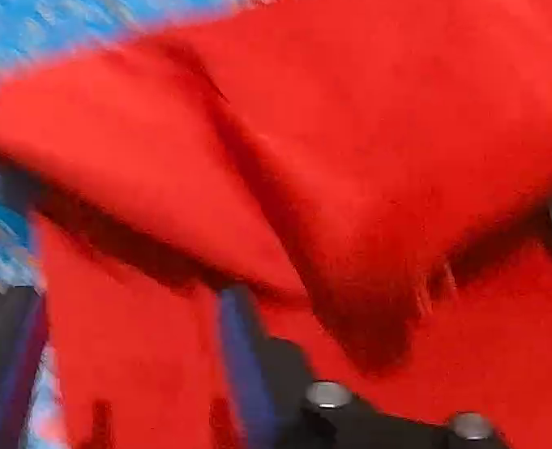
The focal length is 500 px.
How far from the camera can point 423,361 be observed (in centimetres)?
20.0

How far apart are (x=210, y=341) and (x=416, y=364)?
0.309 feet

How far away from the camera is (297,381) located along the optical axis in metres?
0.092

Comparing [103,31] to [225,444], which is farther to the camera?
[103,31]

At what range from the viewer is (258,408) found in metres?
0.090

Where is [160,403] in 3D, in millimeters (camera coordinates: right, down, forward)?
(-48, 81, 210)

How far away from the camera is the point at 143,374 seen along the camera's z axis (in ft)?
0.707

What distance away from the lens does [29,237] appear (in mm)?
234

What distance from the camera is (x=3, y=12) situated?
0.300 meters

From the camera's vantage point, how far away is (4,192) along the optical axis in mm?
235

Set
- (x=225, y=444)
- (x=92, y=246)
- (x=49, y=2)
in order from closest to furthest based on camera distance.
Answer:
(x=225, y=444) → (x=92, y=246) → (x=49, y=2)

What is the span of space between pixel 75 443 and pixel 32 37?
0.268m

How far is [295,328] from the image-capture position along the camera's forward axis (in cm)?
21.9

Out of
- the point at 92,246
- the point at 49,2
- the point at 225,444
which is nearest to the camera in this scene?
the point at 225,444

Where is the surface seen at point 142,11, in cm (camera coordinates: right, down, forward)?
(-9.0, -15.1, 32.2)

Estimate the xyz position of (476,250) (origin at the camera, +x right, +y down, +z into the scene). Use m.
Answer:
(0.095, 0.014, 0.221)

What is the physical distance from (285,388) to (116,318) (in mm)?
158

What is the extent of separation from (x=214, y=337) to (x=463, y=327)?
11.3cm

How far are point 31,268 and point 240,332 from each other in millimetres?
168

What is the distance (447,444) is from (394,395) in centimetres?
12.2

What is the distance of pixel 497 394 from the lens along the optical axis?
186 mm

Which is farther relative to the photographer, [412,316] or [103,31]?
[103,31]

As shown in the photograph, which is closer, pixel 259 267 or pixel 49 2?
pixel 259 267
